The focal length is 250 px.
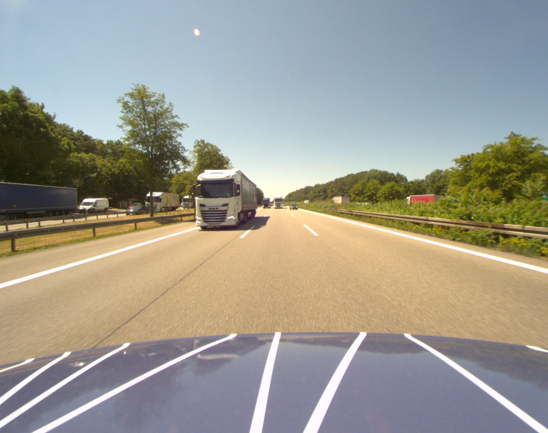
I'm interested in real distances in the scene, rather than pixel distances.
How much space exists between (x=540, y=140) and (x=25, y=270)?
155 ft

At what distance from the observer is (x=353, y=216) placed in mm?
21951

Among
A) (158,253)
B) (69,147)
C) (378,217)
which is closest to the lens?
(158,253)

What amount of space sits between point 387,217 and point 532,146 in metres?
35.0

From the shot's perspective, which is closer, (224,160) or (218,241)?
(218,241)

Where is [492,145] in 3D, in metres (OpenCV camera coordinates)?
(29.75, -9.68, 33.43)

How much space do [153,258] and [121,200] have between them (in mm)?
66510

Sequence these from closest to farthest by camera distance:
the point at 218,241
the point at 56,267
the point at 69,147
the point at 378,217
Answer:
the point at 56,267, the point at 218,241, the point at 378,217, the point at 69,147

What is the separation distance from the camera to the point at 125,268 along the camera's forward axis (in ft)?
22.9

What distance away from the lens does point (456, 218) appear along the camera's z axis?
1003cm

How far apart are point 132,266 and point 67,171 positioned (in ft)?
174

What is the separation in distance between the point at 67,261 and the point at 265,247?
643cm

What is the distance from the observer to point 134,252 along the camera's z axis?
30.7 ft

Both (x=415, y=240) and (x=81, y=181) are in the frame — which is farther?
(x=81, y=181)

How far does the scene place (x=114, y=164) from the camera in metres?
62.7

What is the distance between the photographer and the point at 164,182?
2782cm

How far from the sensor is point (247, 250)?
9.14 meters

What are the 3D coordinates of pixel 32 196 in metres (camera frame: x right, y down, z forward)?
(-26.43, -2.22, 28.02)

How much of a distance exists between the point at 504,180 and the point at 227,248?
127ft

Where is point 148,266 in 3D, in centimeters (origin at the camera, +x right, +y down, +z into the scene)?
(-350, 139, 714)

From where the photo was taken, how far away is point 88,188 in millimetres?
47996

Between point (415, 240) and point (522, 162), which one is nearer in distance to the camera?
point (415, 240)

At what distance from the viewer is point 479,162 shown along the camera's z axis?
3456 centimetres
